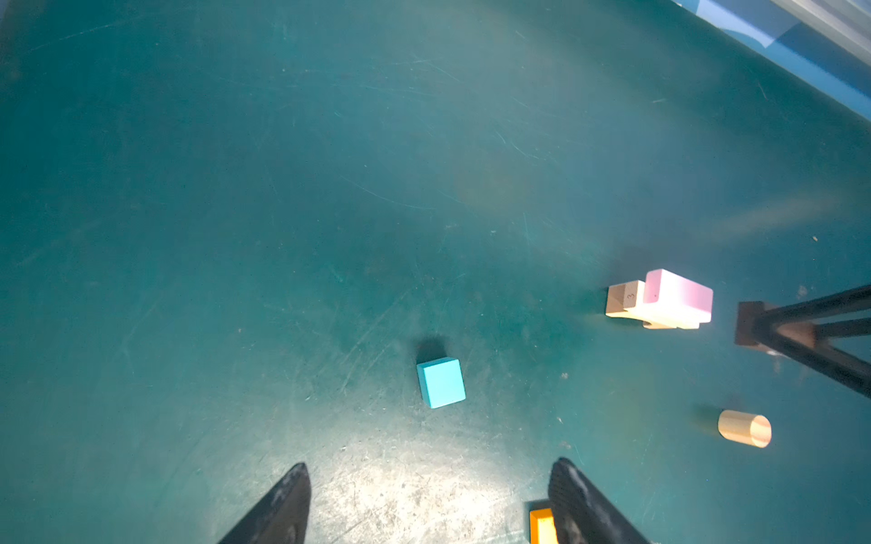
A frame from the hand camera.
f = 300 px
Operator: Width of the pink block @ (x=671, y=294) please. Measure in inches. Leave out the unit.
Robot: 1.3
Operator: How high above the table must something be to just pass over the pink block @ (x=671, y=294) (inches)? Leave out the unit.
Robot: 2.3
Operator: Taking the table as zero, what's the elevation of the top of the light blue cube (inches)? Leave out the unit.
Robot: 1.1
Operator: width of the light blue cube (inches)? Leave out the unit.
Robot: 1.3
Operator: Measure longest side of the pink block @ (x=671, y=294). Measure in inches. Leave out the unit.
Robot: 2.6
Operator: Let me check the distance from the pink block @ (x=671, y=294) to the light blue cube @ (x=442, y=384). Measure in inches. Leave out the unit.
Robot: 8.4
